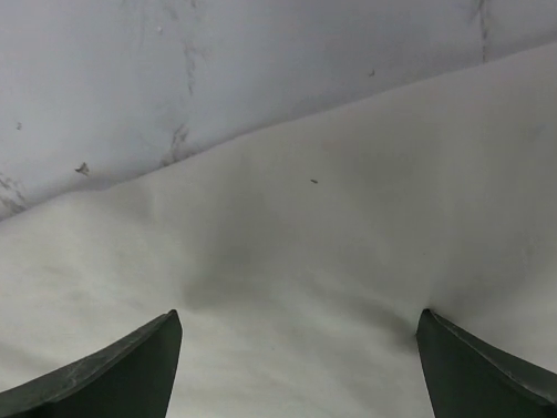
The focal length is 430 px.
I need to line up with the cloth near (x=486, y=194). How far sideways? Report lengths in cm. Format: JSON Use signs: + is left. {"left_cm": -5.8}
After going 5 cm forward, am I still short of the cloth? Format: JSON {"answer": false}
